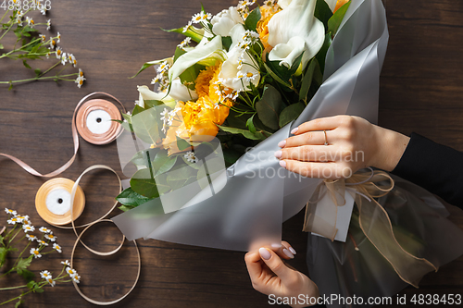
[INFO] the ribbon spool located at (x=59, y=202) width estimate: 3 in.
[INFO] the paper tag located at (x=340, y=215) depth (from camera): 18 in.
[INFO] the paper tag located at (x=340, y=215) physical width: 3 in.
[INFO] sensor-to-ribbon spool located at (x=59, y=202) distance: 23 in.
